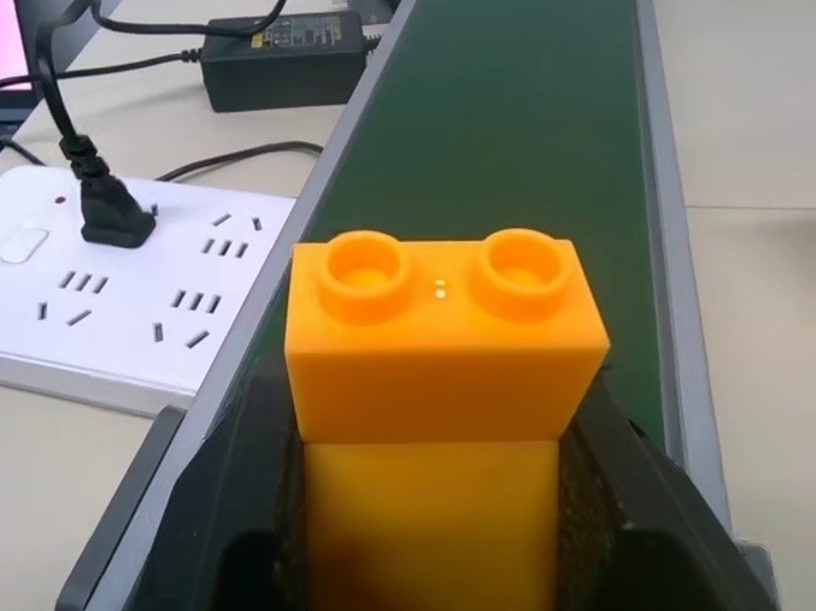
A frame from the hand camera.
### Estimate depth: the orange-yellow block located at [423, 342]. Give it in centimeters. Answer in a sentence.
The range from the camera to the orange-yellow block located at [423, 342] is 6.2 centimeters.

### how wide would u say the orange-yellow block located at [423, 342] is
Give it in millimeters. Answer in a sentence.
A gripper closing on the orange-yellow block located at [423, 342] needs an opening of about 25 millimeters.

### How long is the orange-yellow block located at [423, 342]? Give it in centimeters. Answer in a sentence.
The longest visible dimension of the orange-yellow block located at [423, 342] is 3.6 centimeters.

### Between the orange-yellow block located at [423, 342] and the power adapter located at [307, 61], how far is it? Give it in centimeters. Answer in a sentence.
The straight-line distance between the power adapter located at [307, 61] and the orange-yellow block located at [423, 342] is 27.8 centimeters.

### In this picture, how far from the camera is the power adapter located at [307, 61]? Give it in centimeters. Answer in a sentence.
The power adapter located at [307, 61] lies at roughly 30.1 centimeters from the camera.

